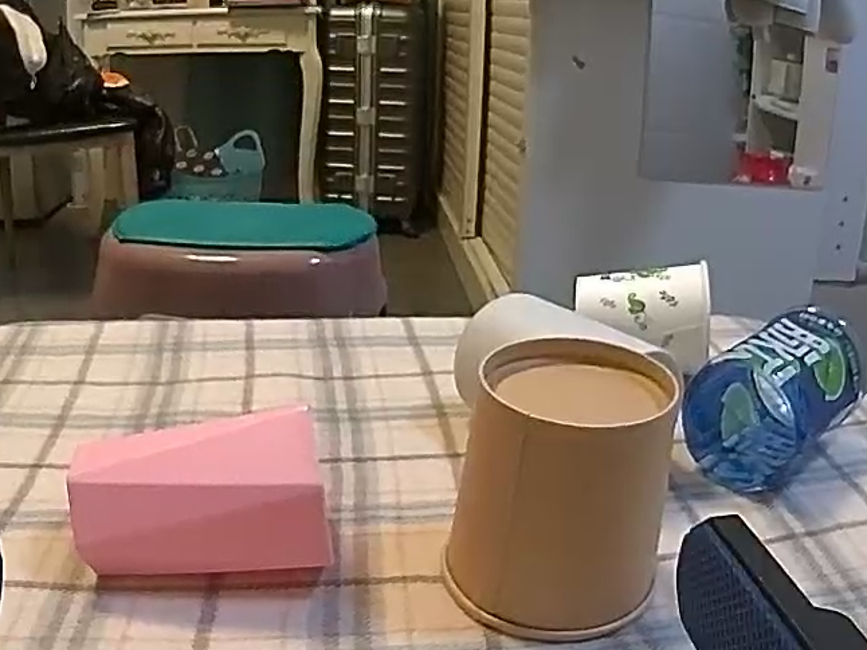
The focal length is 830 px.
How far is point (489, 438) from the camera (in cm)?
27.8
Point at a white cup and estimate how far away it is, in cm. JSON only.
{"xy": [662, 306], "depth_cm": 45.4}
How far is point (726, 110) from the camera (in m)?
1.50
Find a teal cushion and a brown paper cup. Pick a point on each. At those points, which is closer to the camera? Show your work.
Teal cushion: at (155, 222), depth ~ 96.9 cm
Brown paper cup: at (550, 549), depth ~ 26.8 cm
Comparison: 26.8 < 96.9
Closer: brown paper cup
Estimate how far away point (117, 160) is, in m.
1.94
